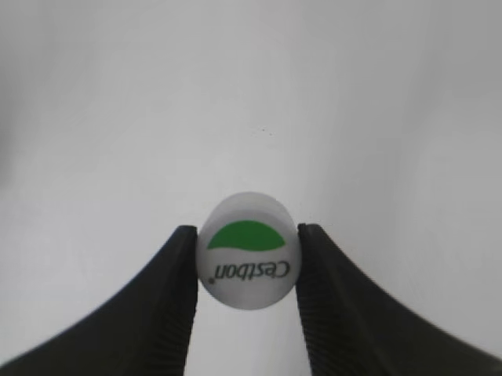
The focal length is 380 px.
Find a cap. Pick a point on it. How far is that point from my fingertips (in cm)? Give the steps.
Where the fingertips would meet: pixel (249, 254), depth ≈ 12.1 cm
Cap: pixel (249, 261), depth ≈ 10.7 cm
Ahead = object depth − fingertip depth = 10.7 − 12.1 = -1.4 cm
Right of the fingertips ≈ 0.0 cm
Down from the fingertips ≈ -0.1 cm
Distance = √(ahead² + right² + down²) = √((-1.4)² + 0.0² + (-0.1)²) = 1.4 cm
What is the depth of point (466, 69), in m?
0.229
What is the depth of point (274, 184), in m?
0.254
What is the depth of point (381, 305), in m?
0.076
